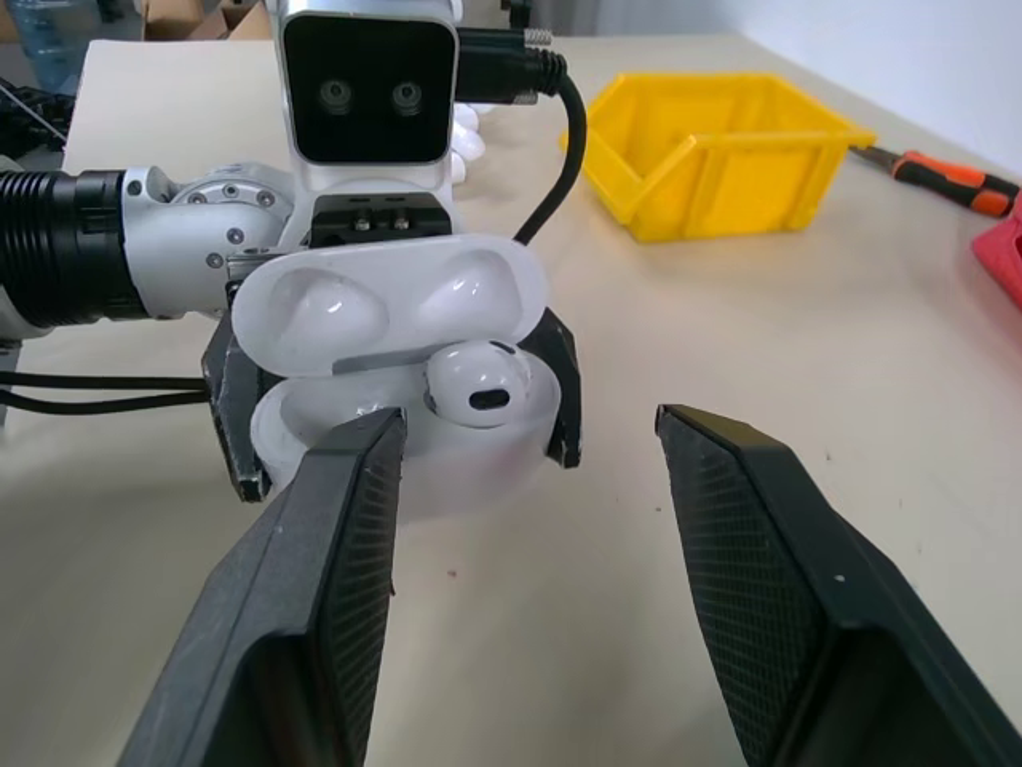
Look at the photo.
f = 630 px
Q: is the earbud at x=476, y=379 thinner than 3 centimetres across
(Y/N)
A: Y.
